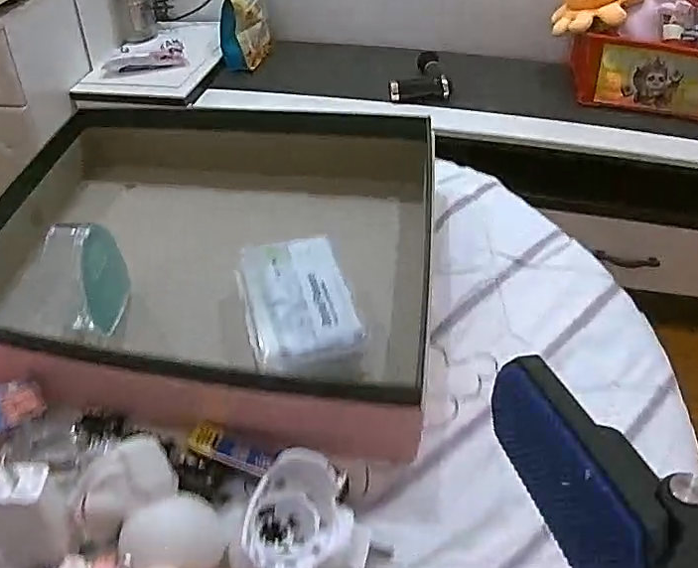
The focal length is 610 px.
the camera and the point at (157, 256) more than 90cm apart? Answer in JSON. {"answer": false}
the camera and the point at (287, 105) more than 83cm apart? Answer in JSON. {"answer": true}
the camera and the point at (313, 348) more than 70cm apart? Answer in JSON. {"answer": false}
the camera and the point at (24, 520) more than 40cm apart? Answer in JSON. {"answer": false}
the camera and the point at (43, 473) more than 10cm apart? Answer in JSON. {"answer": true}
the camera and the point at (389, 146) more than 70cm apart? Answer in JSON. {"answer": false}
